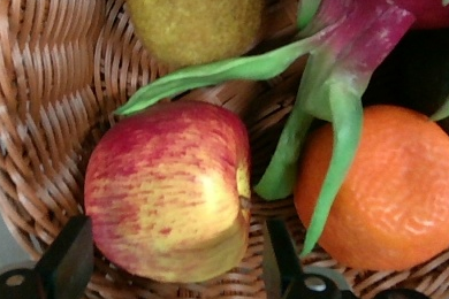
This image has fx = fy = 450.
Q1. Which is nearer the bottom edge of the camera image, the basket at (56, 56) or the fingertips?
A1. The fingertips are nearer the bottom of the camera image than the basket at (56, 56).

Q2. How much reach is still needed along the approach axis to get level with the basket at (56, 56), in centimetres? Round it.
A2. 2 centimetres.

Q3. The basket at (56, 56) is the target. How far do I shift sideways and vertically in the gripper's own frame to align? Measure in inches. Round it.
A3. Move the gripper 2 inches left and 3 inches up.

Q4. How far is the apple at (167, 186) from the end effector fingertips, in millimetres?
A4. The apple at (167, 186) is 31 millimetres away.

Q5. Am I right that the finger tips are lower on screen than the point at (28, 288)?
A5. No.

